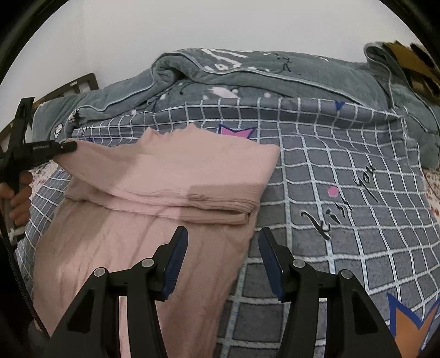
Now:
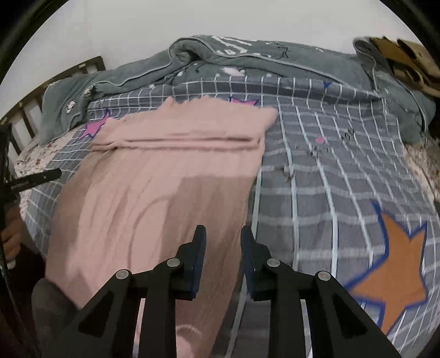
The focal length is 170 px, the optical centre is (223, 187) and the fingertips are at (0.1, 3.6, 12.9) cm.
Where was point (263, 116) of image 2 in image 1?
[260, 157]
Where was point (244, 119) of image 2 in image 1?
[236, 160]
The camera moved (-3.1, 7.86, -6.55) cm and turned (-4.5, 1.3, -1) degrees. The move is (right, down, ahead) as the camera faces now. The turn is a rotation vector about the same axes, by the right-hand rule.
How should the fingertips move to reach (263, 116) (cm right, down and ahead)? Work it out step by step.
Same point in image 1: (260, 157)
Lens distortion: too large to triangulate
Estimated depth ≈ 29.8 cm
Right of the camera ≈ 7.6 cm
Down from the camera ≈ -13.5 cm
Offset = (right, down, depth) - fingertips = (7.6, -13.5, 29.8) - (0.1, 3.6, 12.9) = (7.5, -17.1, 16.9) cm
If I closed now, would that point be between the fingertips? no
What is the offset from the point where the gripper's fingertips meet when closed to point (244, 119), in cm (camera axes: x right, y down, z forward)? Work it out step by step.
Same point in image 1: (236, 160)
Lens distortion: too large to triangulate
Estimated depth ≈ 29.2 cm
Right of the camera ≈ 3.8 cm
Down from the camera ≈ -12.5 cm
Offset = (right, down, depth) - fingertips = (3.8, -12.5, 29.2) - (0.1, 3.6, 12.9) = (3.7, -16.1, 16.3) cm
If I closed now, would that point be between the fingertips? no
